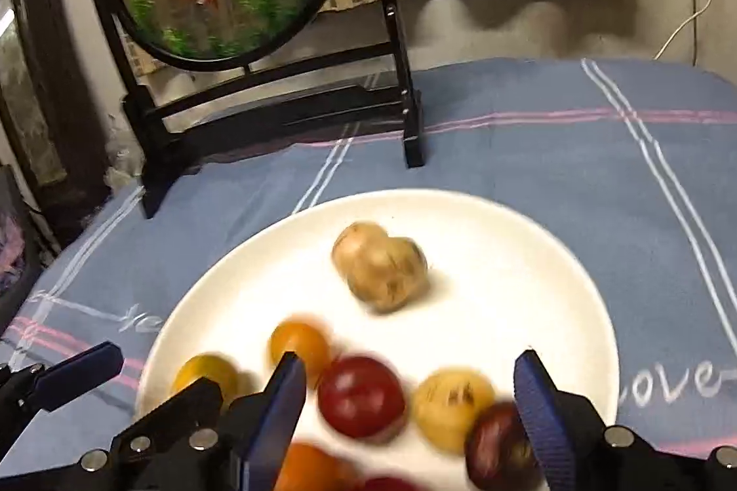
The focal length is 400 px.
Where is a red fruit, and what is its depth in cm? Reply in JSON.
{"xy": [360, 396], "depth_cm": 15.8}
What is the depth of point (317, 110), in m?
0.417
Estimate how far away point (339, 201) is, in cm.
28.2
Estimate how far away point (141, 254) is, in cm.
35.3
